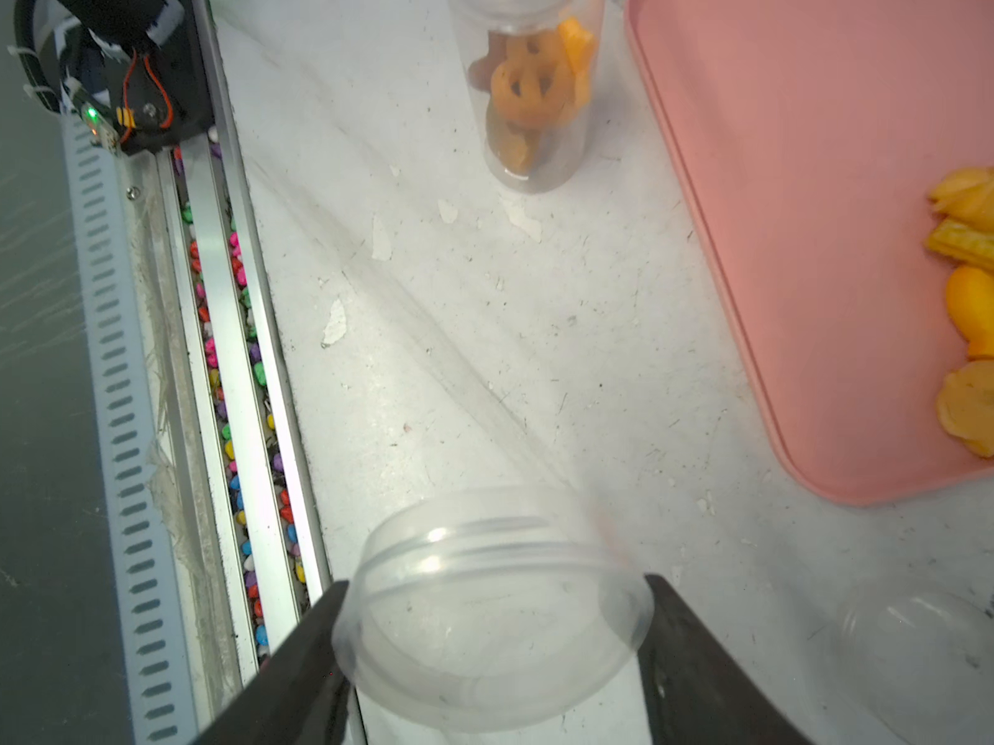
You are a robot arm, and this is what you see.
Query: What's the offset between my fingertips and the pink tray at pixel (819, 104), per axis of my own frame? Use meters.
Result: 0.186 to the right, 0.105 up and 0.215 forward
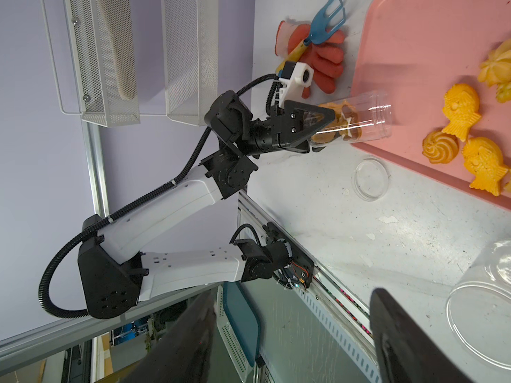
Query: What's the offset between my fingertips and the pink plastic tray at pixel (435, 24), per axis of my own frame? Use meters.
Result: 0.181 to the right, 0.108 up and 0.282 forward
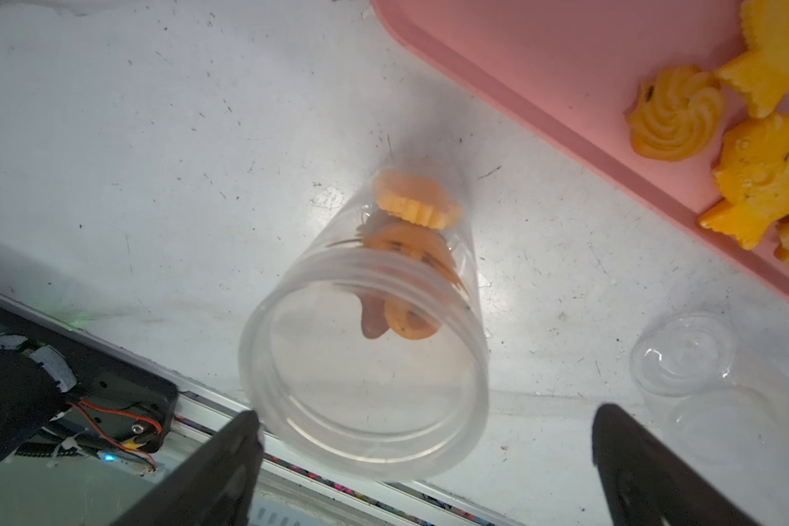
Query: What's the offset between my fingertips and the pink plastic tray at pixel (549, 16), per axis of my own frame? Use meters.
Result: 0.055 to the right, 0.098 up and 0.119 forward
